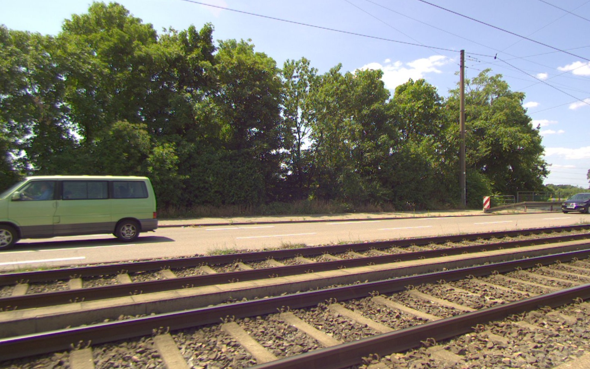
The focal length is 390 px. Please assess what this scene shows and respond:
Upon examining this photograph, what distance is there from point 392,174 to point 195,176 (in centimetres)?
1341

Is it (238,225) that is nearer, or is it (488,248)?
(488,248)

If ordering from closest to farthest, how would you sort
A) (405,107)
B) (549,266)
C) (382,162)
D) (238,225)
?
(549,266) < (238,225) < (382,162) < (405,107)

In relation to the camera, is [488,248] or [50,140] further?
[50,140]

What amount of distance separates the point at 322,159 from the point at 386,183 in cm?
493

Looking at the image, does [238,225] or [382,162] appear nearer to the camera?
[238,225]

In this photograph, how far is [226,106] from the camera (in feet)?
74.9

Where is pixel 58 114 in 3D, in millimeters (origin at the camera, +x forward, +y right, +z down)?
(18724, -11288, -3226)

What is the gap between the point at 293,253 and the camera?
7.99 metres

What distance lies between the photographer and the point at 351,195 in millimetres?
26273

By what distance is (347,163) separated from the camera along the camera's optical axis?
26008 millimetres

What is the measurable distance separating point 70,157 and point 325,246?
50.2 ft

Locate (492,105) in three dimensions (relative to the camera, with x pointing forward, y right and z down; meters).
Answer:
(33.58, 17.28, -6.64)

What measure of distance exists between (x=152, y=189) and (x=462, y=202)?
24824 mm

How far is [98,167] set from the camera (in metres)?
19.3

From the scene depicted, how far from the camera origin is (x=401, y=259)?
7.58 m

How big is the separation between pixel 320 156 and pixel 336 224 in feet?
34.8

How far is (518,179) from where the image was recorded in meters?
42.8

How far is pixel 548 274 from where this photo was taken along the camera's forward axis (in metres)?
6.24

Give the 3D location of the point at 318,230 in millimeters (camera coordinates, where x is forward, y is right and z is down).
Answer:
(13470, 831, 1547)

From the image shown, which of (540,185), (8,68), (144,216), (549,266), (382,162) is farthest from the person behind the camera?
(540,185)

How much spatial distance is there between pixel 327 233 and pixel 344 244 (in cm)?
388

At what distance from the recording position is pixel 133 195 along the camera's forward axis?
11.5 meters
